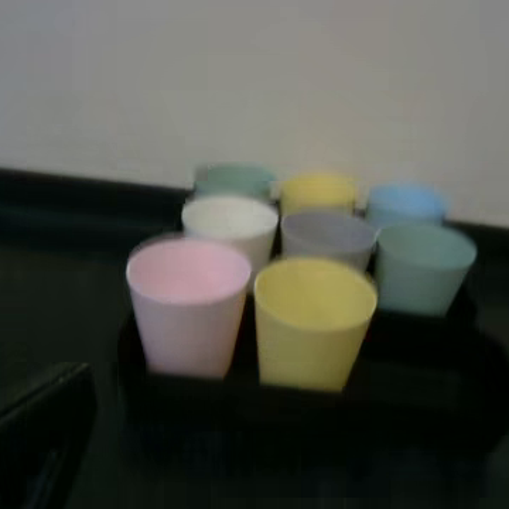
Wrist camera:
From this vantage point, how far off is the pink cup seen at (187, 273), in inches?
about 12.9 in
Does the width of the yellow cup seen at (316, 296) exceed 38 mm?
yes
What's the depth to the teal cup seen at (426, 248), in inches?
about 16.4 in
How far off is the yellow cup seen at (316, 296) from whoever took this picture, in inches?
about 13.3 in
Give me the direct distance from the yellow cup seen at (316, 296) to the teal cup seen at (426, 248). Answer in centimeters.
about 13.7 cm
